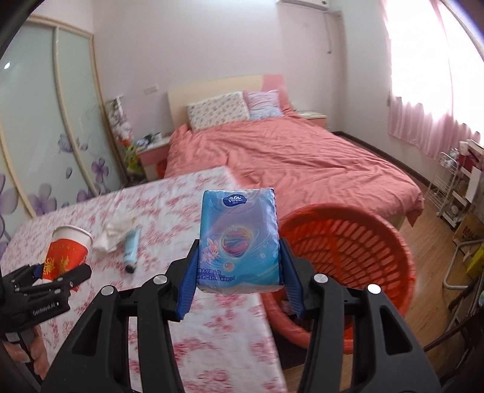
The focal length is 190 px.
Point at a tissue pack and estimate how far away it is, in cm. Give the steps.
Position in the image: (239, 238)
Endpoints: (199, 243), (278, 240)
Apparent size = sqrt((278 - 199)^2 + (243 - 240)^2) = 79 px
Physical size: about 4.6 cm
Distance from the camera = focal length * physical size / apparent size = 190 * 4.6 / 79 = 11.1 cm
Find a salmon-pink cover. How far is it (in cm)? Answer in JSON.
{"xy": [310, 165], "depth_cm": 102.5}
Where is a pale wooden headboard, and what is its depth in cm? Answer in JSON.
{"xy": [182, 96], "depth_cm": 186.7}
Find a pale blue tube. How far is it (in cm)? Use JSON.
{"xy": [132, 240], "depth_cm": 29.6}
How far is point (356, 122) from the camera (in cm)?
230.6
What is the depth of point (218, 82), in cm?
189.8
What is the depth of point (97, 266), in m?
0.26
